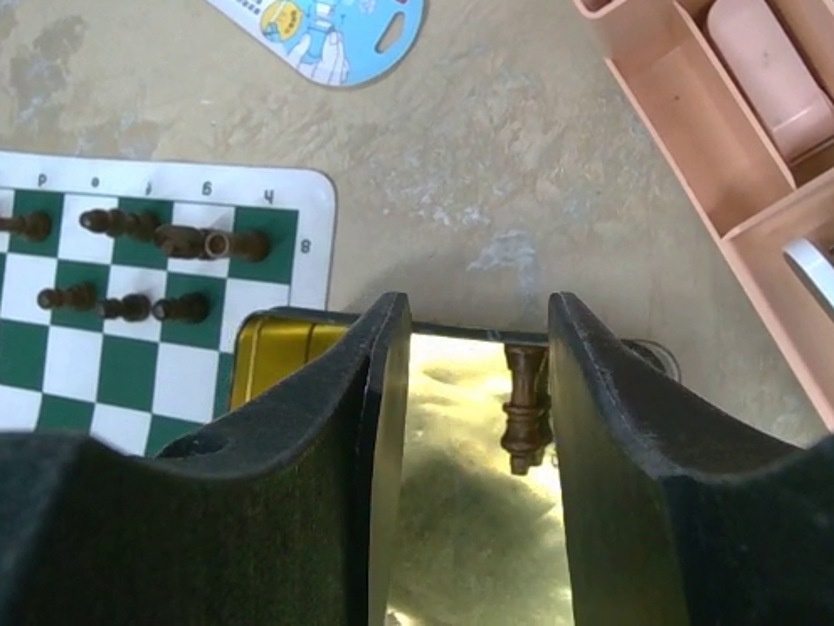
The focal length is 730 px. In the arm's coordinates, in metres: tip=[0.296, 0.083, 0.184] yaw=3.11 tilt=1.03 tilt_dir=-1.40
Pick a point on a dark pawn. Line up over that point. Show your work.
Dark pawn: pixel (187, 307)
Spot straight below the gripper: (611, 307)
Gap right in the image ≈ -0.206 m
Gap up in the image ≈ 0.000 m
Image right, in the arm's axes = (cos(yaw), sin(yaw)) = (cos(3.11), sin(3.11)) = (-1.000, 0.032)
Image up, in the arm's axes = (-sin(yaw), cos(yaw)) = (-0.032, -1.000)
Move = gap right × image right + gap up × image up = -0.206 × (-1.000, 0.032) + 0.000 × (-0.032, -1.000) = (0.206, -0.007) m
Target = tip + move = (0.296, 0.083) + (0.206, -0.007) = (0.502, 0.076) m
Length of the move = √(0.206² + (-0.007)²) = 0.206 m
Lined up to begin with (within 0.02 m)? 0.206 ≥ 0.02, so no
